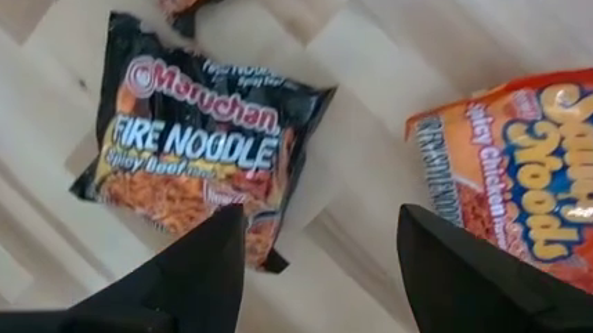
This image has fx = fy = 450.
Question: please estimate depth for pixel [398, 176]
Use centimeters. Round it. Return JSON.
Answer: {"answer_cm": 28}

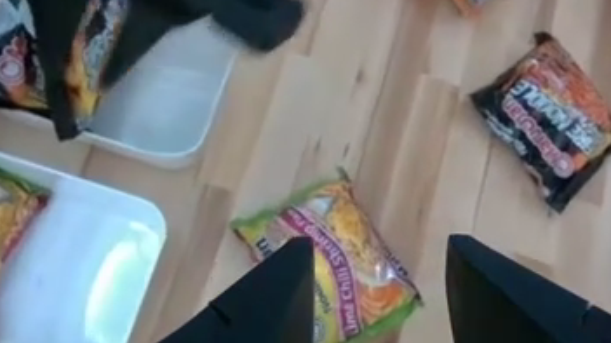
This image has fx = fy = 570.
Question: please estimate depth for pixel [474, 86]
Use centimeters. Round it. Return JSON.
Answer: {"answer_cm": 57}

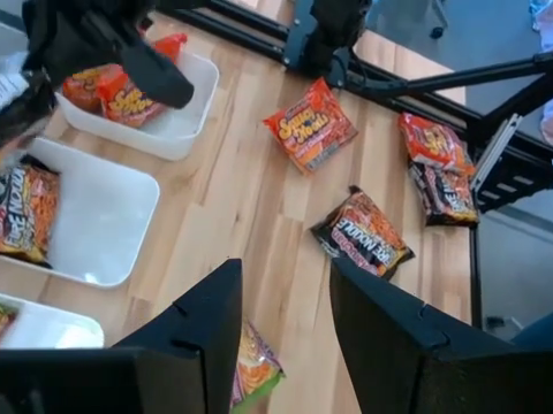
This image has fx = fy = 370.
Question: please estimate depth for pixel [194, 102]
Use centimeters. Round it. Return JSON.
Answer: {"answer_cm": 59}

